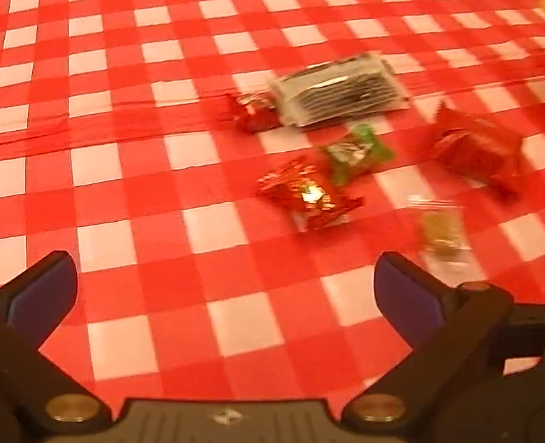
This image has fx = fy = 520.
How far into the scene is the red checked tablecloth at (99, 80), counting from the camera? In inches, please. Use a full sentence.
The camera is 12.7 inches from the red checked tablecloth at (99, 80).

Kindly provide the distance between the red packet at (478, 150) and the red checked tablecloth at (99, 80). In inches, please. Tell me briefly.
Roughly 9.5 inches.

Camera-to-small tan sweet at (442, 238) range? In inches, please. Use a full sentence.
The camera is 9.8 inches from the small tan sweet at (442, 238).

